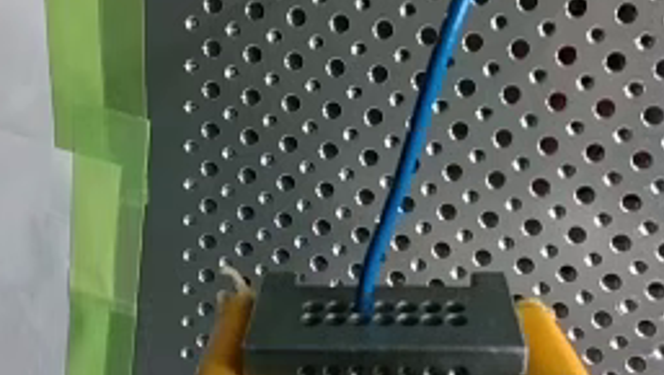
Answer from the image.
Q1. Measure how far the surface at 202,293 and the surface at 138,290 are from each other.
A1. 38 millimetres

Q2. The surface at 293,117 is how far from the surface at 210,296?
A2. 112 millimetres

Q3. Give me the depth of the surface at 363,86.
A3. 357 millimetres

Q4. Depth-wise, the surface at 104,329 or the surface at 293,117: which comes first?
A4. the surface at 293,117

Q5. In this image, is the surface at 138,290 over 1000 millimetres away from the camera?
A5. no

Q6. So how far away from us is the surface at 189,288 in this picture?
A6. 421 millimetres

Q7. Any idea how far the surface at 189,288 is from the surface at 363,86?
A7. 149 millimetres

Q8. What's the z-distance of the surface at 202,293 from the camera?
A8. 417 millimetres

